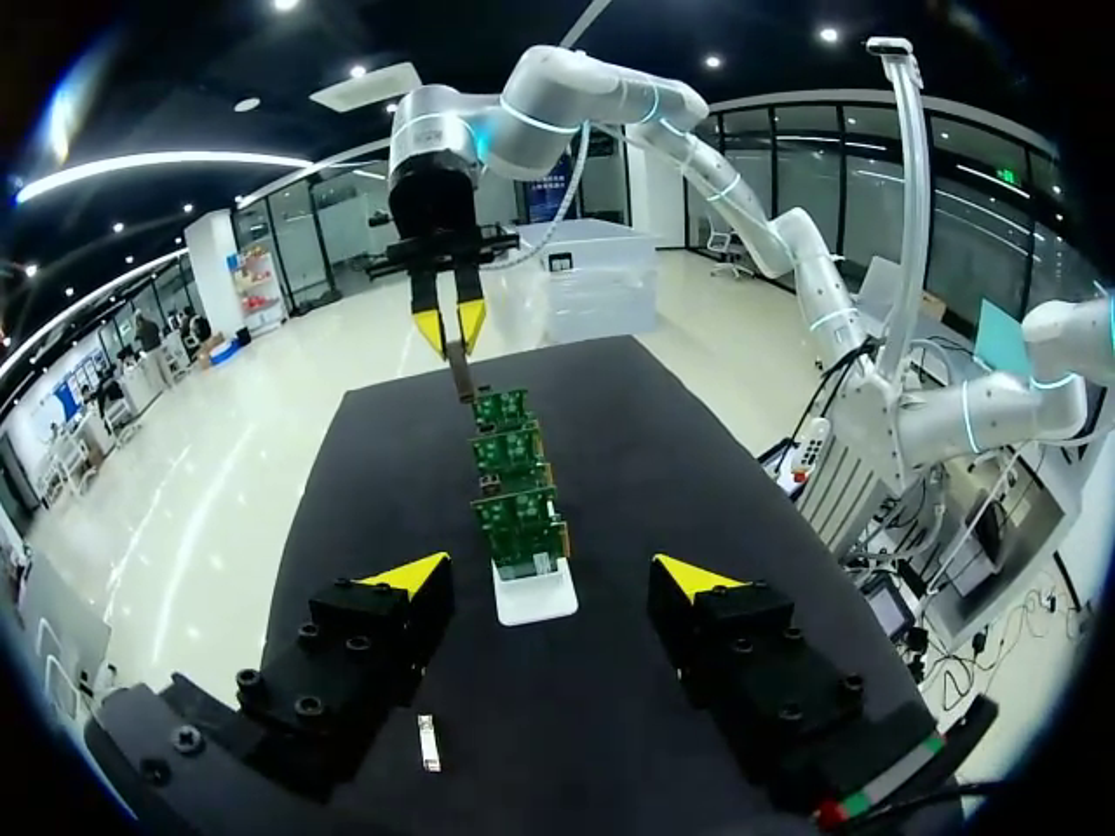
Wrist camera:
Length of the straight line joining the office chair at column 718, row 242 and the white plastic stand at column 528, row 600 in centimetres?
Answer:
Best guess: 534.6 centimeters.
